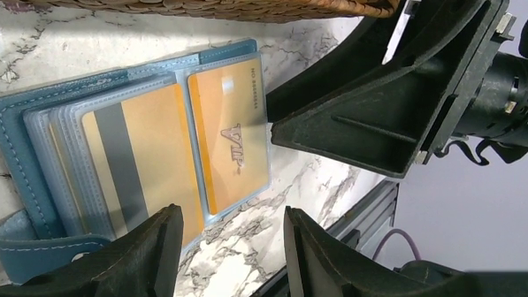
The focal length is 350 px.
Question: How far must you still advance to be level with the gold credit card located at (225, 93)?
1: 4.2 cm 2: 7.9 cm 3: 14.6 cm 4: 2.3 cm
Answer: 2

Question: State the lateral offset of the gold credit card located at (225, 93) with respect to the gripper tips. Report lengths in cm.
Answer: left: 0.6 cm

